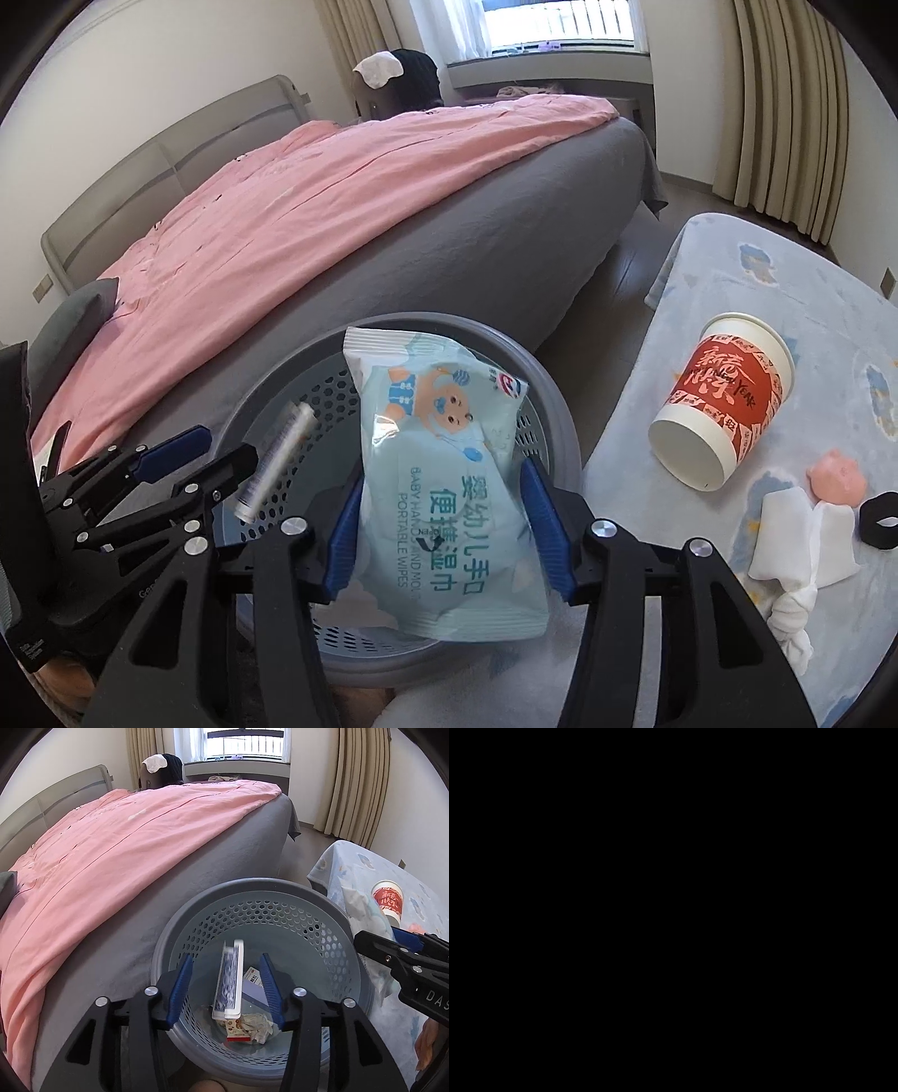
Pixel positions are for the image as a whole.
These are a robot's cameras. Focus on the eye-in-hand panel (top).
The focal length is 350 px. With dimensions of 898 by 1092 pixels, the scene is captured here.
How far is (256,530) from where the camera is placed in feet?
0.76

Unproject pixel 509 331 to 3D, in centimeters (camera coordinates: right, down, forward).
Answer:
(8.5, -6.4, 48.8)

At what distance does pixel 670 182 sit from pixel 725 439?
201.5 centimetres

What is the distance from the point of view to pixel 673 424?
0.453 feet

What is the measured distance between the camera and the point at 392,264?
1.136ft

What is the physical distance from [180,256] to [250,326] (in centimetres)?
43.1

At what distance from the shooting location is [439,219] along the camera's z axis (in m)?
0.38

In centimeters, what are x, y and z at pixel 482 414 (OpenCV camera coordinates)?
(1.2, 1.4, 12.0)

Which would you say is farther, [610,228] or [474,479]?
[610,228]

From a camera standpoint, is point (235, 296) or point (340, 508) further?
point (235, 296)

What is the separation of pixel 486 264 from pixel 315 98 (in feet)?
8.52

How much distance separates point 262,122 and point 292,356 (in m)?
2.23

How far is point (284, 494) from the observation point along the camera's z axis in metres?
0.28

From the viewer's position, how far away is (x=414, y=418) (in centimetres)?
10.6

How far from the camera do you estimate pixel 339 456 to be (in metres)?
0.34

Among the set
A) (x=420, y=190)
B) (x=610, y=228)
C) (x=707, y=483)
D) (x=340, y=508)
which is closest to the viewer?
(x=340, y=508)

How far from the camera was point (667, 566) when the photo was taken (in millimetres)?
64
